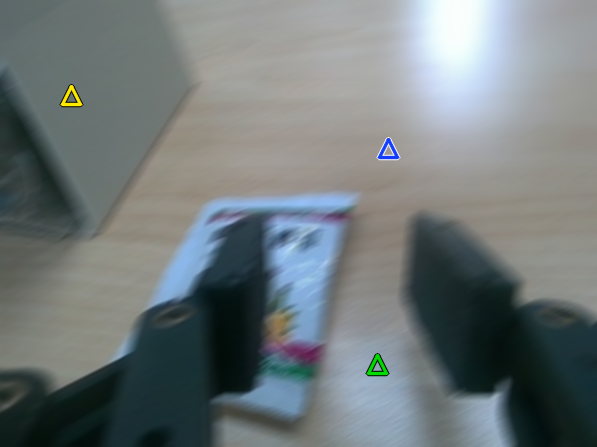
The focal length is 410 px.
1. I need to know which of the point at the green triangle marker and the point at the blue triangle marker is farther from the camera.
the point at the blue triangle marker
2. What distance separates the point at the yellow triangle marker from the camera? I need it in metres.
around 0.170m
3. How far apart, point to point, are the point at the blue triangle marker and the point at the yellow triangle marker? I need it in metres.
around 0.139m
